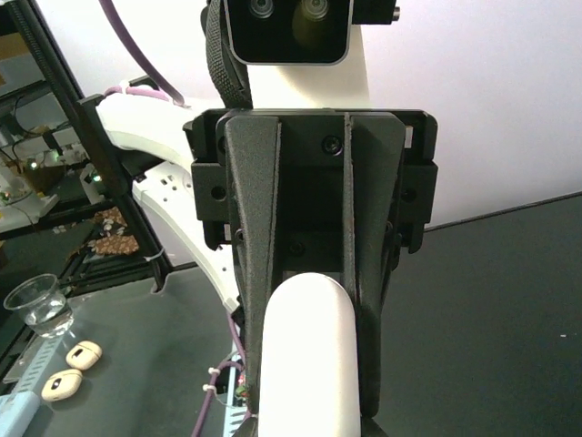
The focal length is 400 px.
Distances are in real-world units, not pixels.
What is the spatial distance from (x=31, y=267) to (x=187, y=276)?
51.9cm

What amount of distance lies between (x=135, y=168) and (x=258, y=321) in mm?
435

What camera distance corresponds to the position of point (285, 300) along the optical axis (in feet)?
0.331

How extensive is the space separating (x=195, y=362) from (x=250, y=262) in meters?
0.525

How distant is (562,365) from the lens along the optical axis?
1.454ft

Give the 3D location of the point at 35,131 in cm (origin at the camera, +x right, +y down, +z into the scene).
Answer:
(-63.0, -21.4, 97.7)

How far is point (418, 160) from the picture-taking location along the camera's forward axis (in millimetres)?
161

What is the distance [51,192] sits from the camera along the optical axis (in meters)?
1.344

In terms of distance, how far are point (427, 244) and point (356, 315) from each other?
61.7 cm

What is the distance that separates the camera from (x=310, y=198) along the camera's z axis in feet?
0.526

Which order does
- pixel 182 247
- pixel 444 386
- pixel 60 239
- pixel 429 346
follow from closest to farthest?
pixel 444 386, pixel 429 346, pixel 182 247, pixel 60 239

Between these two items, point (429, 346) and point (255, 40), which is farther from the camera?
point (429, 346)

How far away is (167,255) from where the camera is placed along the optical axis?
2.630 ft

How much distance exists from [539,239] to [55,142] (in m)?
1.055

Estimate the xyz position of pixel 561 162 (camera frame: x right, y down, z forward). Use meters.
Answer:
(0.519, -0.107, 0.736)

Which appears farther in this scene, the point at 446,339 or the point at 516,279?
the point at 516,279

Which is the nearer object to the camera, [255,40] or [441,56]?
[255,40]

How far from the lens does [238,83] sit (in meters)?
0.195

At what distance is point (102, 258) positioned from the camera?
94.2cm

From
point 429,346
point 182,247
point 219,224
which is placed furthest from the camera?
point 182,247

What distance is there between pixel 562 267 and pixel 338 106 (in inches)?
22.21

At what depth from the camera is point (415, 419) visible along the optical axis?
17.22 inches

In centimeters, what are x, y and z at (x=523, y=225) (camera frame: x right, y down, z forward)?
(40.0, 1.2, 66.4)
